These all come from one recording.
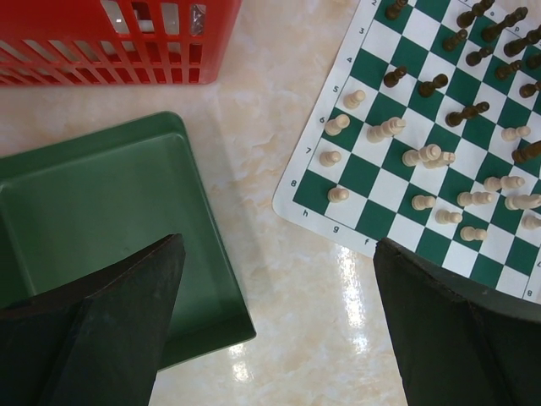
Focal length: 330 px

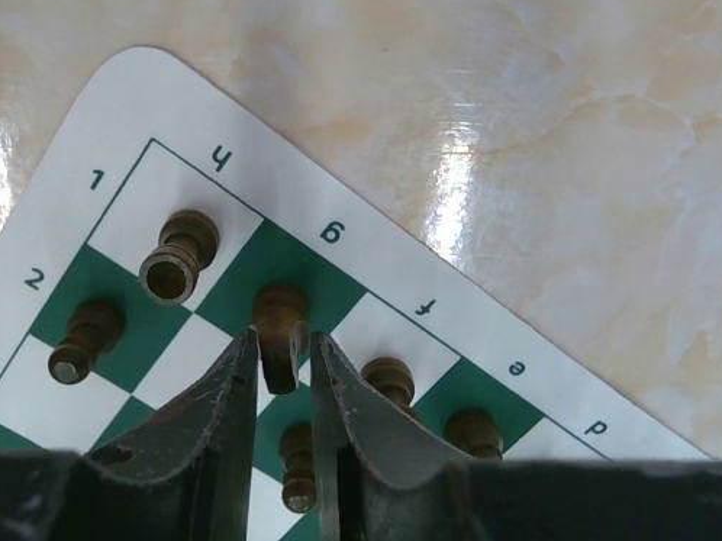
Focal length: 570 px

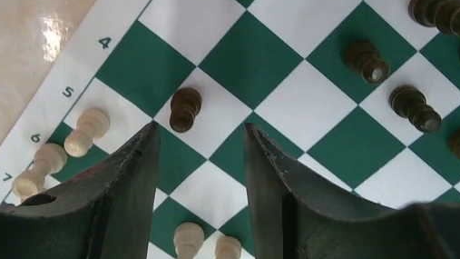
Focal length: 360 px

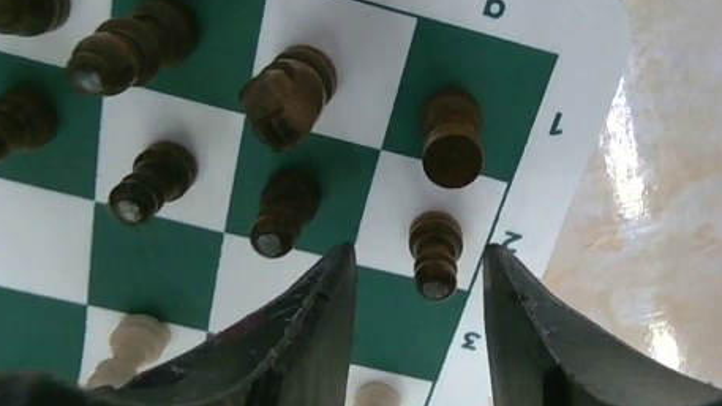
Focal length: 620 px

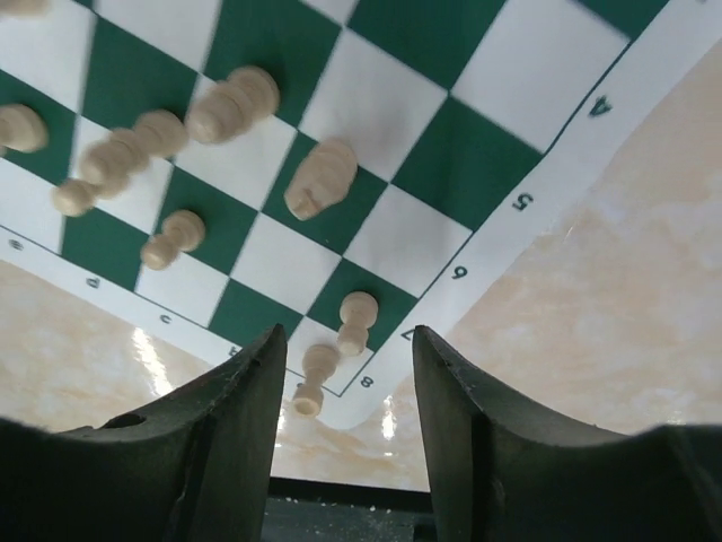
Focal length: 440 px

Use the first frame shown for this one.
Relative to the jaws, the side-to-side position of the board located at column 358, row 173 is 8.7 cm right.
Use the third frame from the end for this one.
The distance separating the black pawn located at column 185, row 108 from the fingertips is 2.0 cm.
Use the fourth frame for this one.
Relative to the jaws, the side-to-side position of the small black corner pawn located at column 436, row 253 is 0.4 cm right.
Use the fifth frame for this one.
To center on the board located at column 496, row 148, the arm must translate right.
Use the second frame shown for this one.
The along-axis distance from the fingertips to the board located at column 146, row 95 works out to 5.0 cm.
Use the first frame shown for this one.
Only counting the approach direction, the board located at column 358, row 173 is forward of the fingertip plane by 17.2 cm.
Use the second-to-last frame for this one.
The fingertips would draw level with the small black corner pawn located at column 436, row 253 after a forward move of 0.7 cm.
